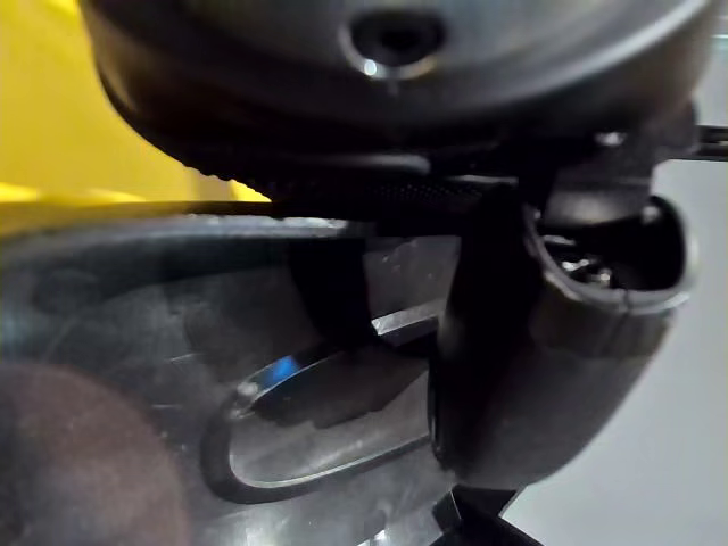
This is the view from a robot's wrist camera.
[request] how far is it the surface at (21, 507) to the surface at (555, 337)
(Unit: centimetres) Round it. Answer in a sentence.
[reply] The surface at (555, 337) lies at a distance from the surface at (21, 507) of about 10cm.
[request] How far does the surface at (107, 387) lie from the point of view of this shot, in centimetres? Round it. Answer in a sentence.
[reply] The depth of the surface at (107, 387) is 6cm.
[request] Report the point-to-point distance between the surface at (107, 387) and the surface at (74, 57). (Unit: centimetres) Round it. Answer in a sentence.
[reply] The surface at (107, 387) and the surface at (74, 57) are 14cm apart.
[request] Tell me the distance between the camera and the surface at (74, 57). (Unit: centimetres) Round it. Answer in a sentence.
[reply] In camera coordinates, the surface at (74, 57) has a depth of 13cm.
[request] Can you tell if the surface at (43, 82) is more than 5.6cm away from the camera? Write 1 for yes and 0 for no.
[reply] 1
